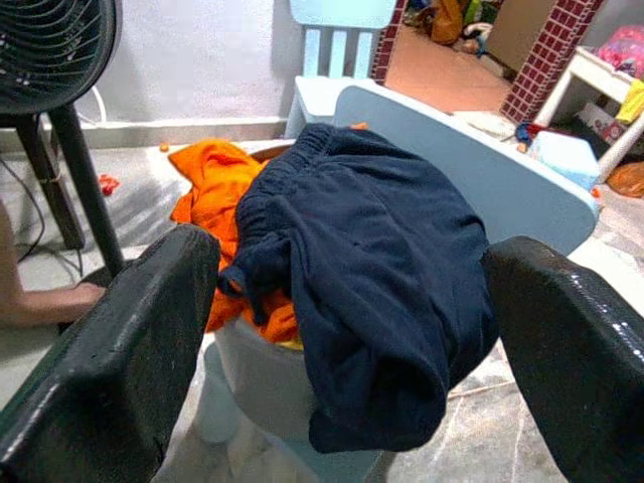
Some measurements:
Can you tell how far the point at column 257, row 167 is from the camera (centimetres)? 47.8
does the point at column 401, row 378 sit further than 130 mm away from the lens yes
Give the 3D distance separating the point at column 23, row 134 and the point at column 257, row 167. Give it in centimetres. 63.5
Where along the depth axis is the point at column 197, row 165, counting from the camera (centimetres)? 42.7
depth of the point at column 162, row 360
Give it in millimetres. 70
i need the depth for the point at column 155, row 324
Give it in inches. 2.6
